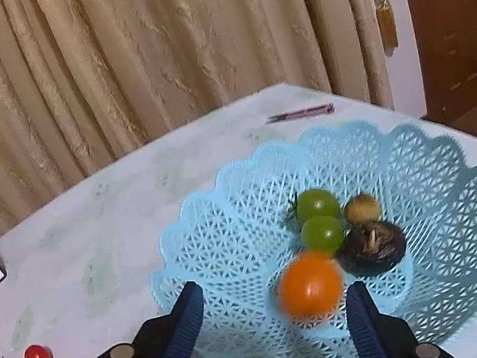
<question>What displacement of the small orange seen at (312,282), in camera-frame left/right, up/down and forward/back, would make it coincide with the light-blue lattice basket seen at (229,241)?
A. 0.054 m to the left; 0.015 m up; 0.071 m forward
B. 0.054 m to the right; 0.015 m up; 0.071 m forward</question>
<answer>A.</answer>
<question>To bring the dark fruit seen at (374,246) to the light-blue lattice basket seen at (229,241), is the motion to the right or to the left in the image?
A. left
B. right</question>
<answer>A.</answer>
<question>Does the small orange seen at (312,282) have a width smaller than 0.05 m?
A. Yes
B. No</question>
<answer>A.</answer>
